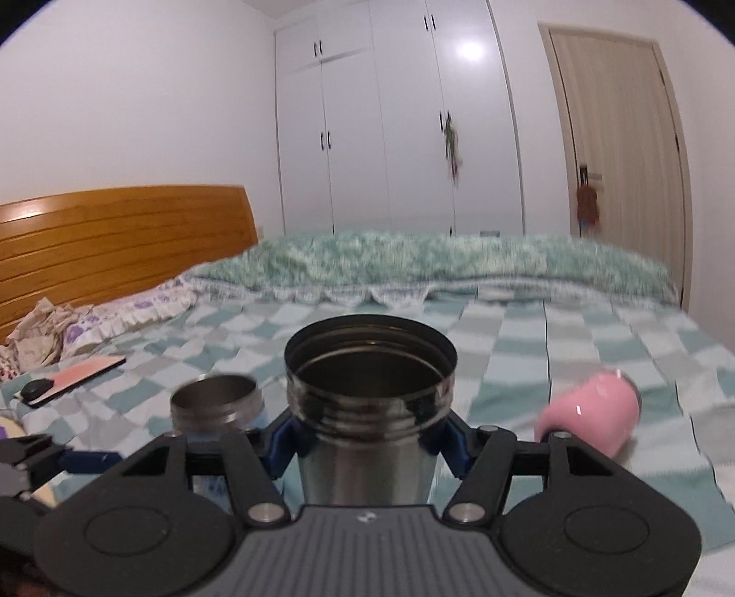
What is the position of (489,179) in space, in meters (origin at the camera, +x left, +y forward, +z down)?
(-0.737, 1.864, -0.936)

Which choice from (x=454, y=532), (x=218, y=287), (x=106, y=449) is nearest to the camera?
(x=454, y=532)

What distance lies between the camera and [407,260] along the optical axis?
1074 mm

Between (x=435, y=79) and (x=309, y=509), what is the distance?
2.428m

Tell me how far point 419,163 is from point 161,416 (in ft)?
6.833

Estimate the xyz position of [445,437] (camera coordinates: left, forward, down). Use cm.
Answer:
(-2.7, 11.5, 3.8)

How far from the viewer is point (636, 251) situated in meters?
1.606

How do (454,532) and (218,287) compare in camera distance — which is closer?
(454,532)

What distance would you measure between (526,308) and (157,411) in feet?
2.671

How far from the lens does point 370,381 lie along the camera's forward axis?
0.135 metres

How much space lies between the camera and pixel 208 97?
163.1 cm

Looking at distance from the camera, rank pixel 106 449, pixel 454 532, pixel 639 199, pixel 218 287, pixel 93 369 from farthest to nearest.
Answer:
pixel 639 199
pixel 218 287
pixel 93 369
pixel 106 449
pixel 454 532

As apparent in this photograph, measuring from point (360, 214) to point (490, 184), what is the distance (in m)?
0.900

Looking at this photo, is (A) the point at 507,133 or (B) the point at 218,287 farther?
(A) the point at 507,133

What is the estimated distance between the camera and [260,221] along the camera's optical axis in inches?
89.42

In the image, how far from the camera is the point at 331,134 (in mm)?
2151

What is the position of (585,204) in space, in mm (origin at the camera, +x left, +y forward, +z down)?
(-1292, 1635, -759)

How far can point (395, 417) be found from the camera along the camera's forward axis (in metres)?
0.096

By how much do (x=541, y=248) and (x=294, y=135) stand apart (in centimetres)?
213.8

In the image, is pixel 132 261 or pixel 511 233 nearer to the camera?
pixel 132 261

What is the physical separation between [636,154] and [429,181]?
1.416 m

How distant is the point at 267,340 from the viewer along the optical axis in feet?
2.463

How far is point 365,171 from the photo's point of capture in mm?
2150
